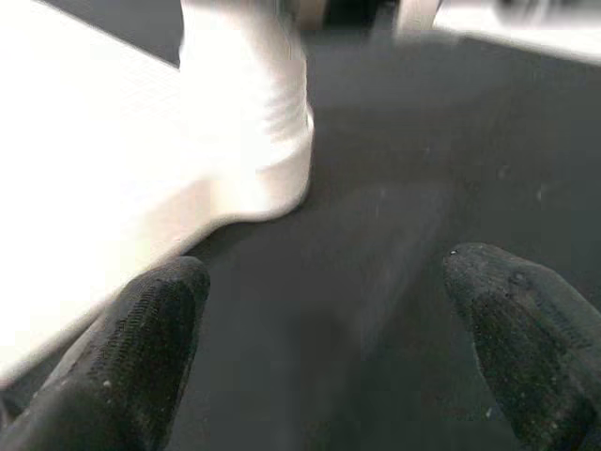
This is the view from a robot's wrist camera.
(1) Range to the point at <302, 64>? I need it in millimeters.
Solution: approx. 164 mm
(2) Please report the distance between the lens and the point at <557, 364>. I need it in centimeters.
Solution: approx. 6.4 cm
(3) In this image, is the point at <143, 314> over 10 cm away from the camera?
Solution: no
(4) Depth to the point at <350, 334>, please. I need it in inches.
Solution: approx. 6.2 in
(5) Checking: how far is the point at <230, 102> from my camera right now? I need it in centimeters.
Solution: approx. 15.9 cm
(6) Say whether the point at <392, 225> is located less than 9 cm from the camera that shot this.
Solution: no
